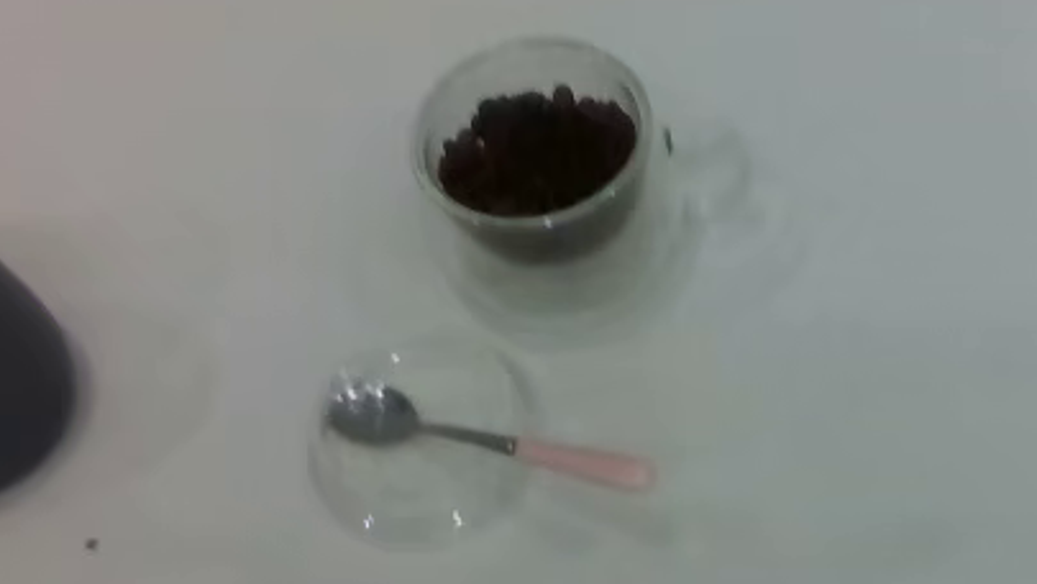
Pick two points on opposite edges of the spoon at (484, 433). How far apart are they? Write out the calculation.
Physical size ~ 12.6 cm
Edges: (329, 406), (649, 462)
Size in pixels = sqrt((649 - 329)**2 + (462 - 406)**2) = 325 px
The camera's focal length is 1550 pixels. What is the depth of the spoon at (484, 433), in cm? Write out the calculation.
Depth = focal length * physical size / size in pixels = 1550 * 12.6 / 325 = 60.1 cm
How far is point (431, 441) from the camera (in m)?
0.583
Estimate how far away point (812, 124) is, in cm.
64.0
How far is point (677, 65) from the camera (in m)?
0.661
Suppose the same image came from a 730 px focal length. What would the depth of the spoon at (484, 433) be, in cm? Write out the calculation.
Depth = focal length * physical size / size in pixels = 730 * 12.6 / 325 = 28.3 cm
